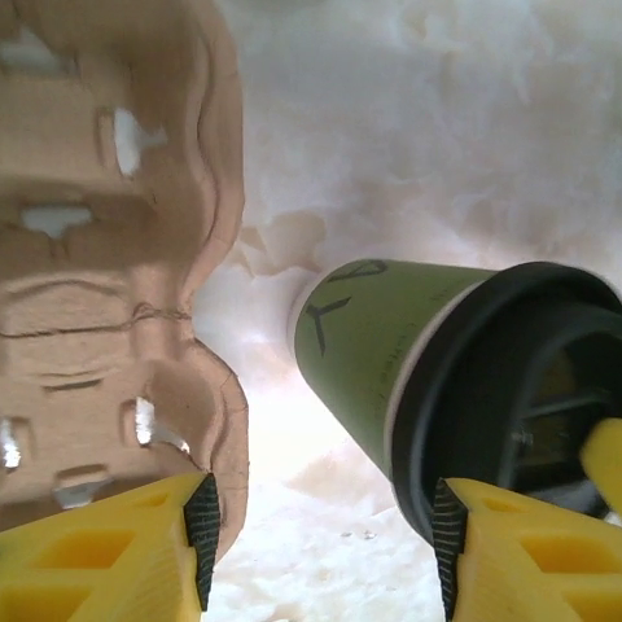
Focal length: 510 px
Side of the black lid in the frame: right.
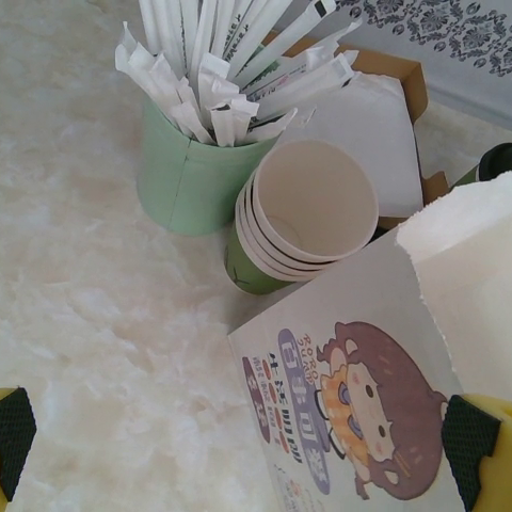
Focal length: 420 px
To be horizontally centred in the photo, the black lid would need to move left.
